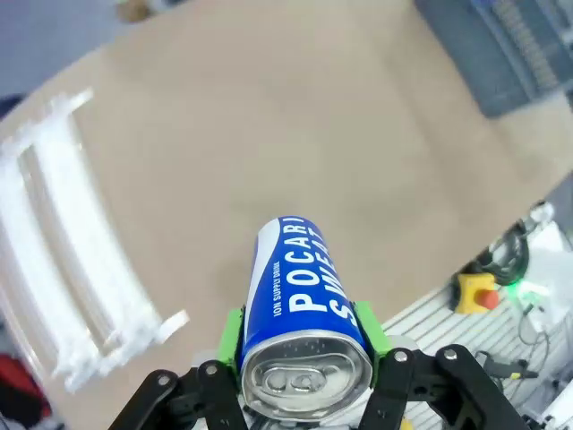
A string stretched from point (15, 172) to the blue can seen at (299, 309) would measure 21 inches.
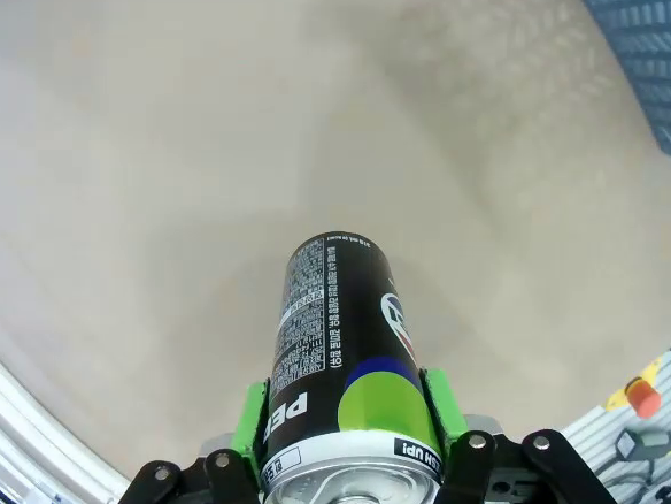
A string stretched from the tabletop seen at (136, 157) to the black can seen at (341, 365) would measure 8 inches.
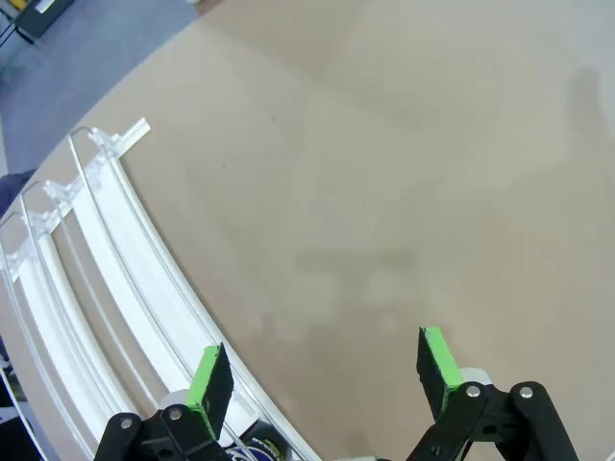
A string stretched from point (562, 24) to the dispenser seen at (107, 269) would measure 20 inches.
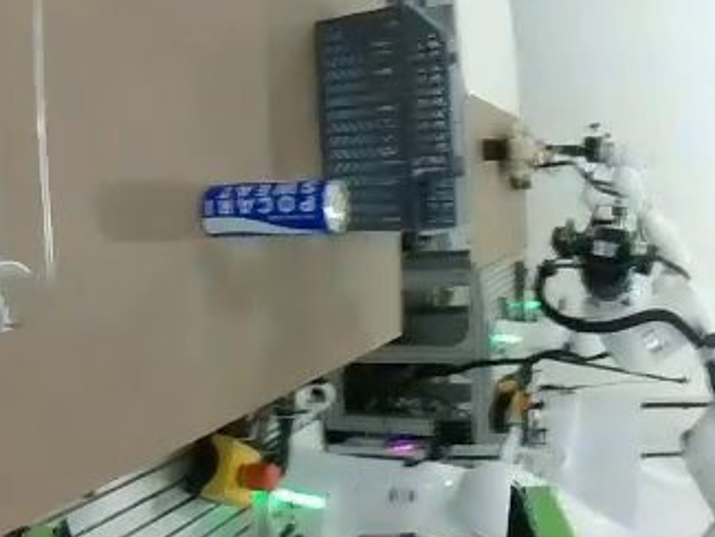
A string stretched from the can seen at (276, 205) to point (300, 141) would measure 10 inches.
